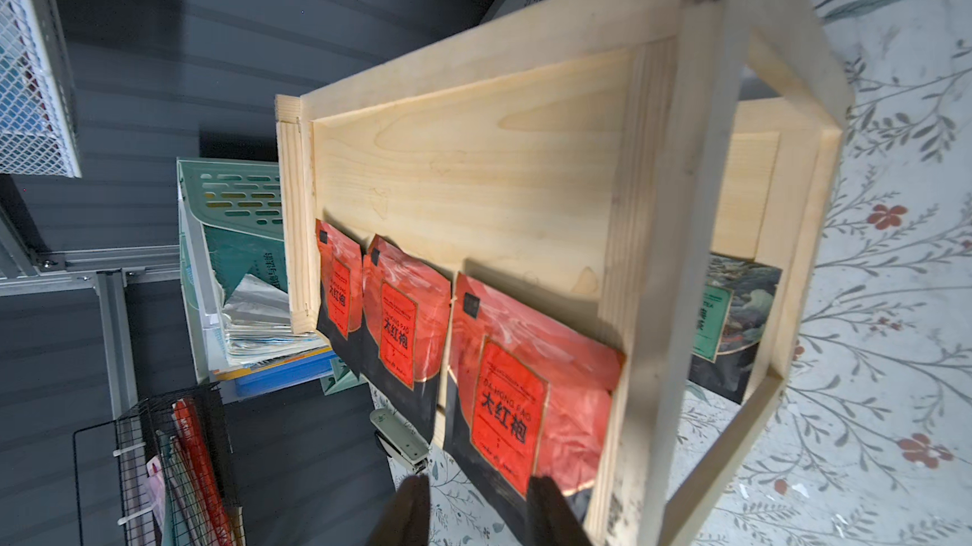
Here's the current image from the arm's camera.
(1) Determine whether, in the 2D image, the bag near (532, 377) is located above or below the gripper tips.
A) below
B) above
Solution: B
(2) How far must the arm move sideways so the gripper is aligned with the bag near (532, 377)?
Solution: right by 0.017 m
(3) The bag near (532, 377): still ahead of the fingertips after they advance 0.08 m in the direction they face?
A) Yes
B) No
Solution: B
